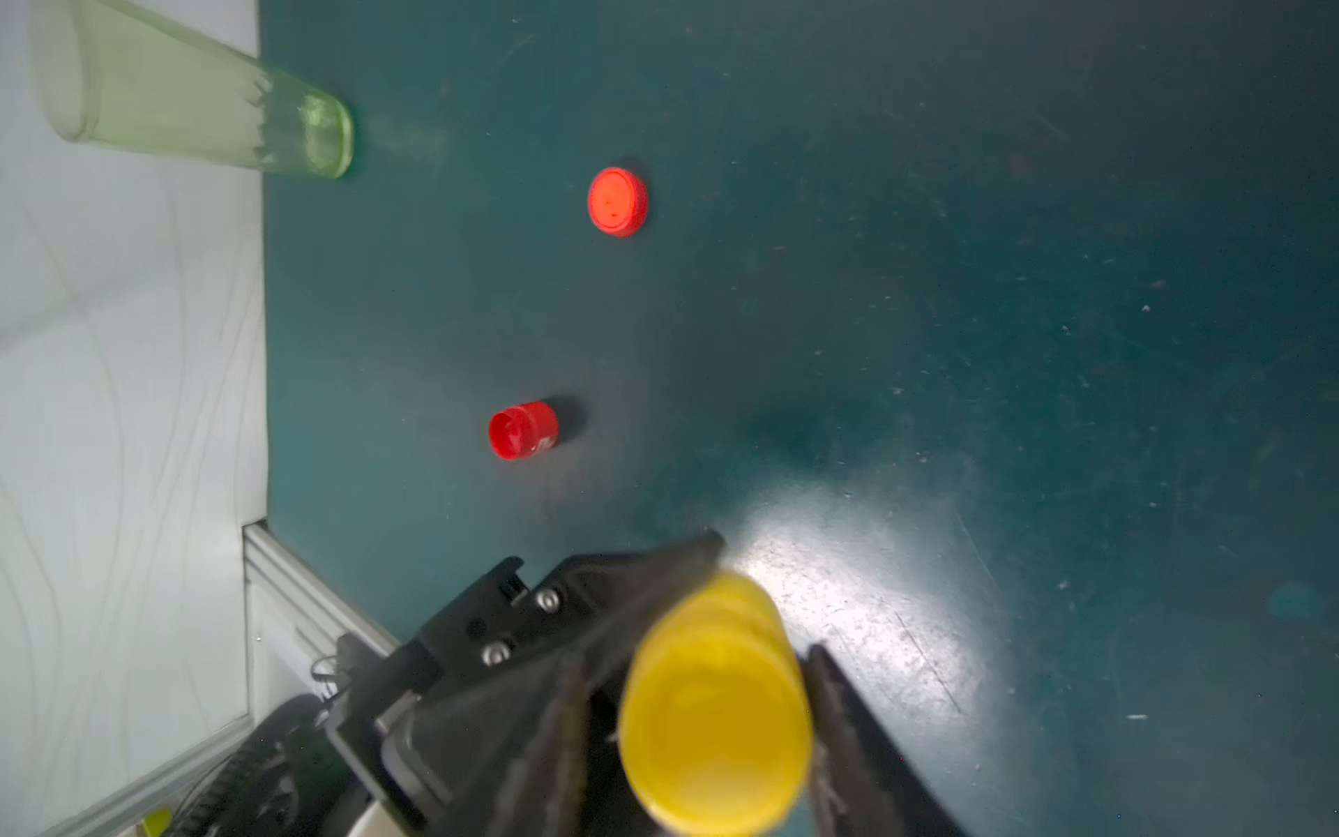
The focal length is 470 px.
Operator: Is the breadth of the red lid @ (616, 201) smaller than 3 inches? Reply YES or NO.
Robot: YES
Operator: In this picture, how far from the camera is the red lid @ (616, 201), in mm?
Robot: Its depth is about 267 millimeters.
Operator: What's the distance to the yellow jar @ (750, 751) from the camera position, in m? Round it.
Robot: That's 0.08 meters.
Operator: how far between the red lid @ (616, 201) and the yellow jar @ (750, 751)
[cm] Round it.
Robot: roughly 25 centimeters
